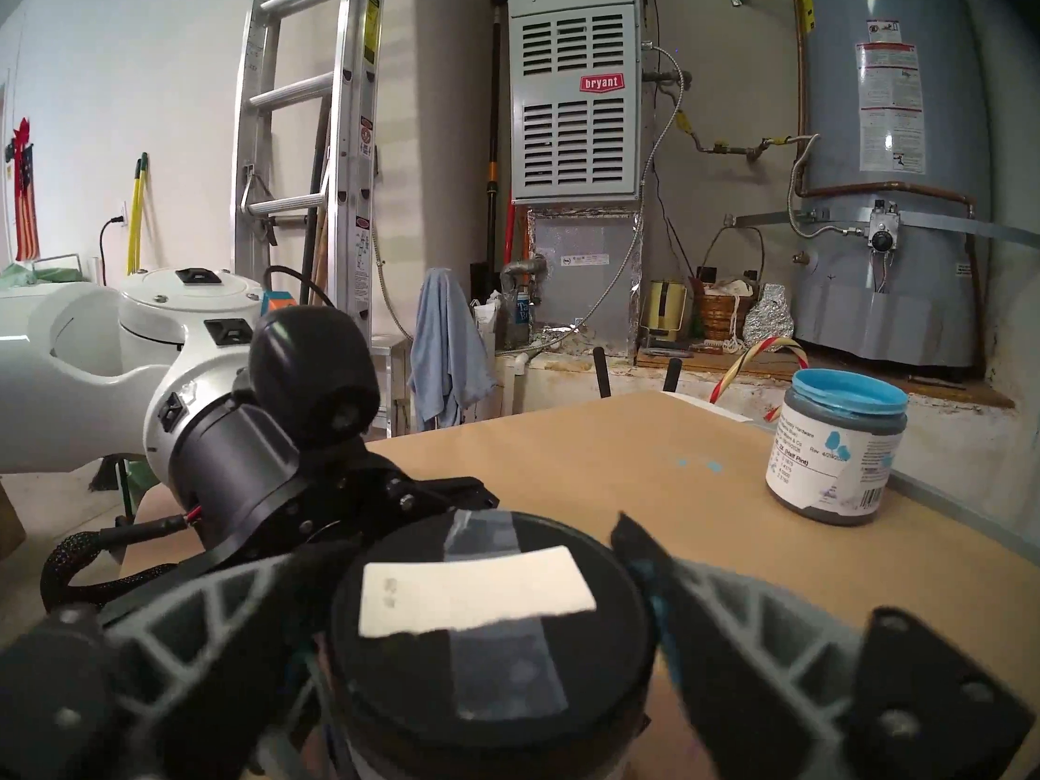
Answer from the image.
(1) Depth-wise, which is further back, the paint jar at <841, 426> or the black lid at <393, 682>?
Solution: the paint jar
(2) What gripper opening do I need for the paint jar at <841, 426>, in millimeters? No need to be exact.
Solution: 70 mm
